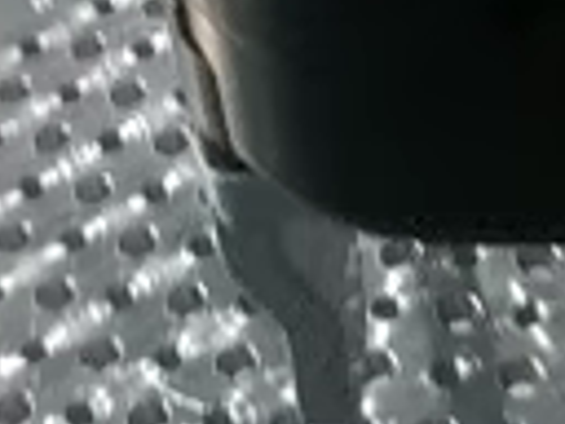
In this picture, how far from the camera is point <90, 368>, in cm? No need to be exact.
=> 27 centimeters or so.
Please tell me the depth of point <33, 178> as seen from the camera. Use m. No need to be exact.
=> I'd estimate 0.31 meters.
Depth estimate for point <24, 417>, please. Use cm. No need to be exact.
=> Around 28 centimeters.
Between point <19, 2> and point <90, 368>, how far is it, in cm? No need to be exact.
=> Around 11 centimeters, point to point.
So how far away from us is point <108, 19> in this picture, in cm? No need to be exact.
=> 34 centimeters or so.
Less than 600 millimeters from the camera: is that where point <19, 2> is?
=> Yes.
